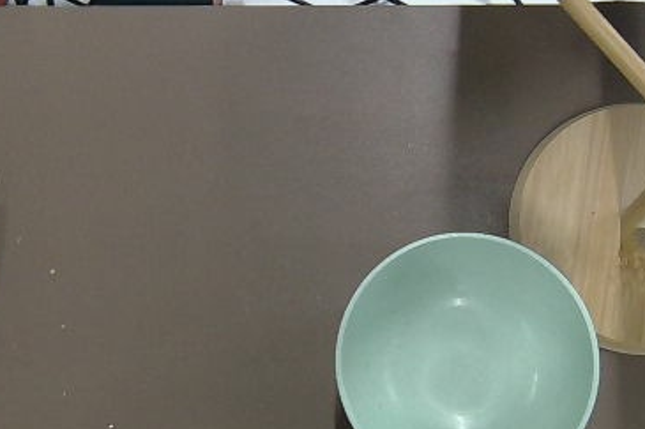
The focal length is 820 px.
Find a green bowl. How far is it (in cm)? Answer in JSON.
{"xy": [469, 361], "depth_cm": 46.5}
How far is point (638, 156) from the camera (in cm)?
48.8
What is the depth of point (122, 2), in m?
0.609
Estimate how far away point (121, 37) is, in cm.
53.2
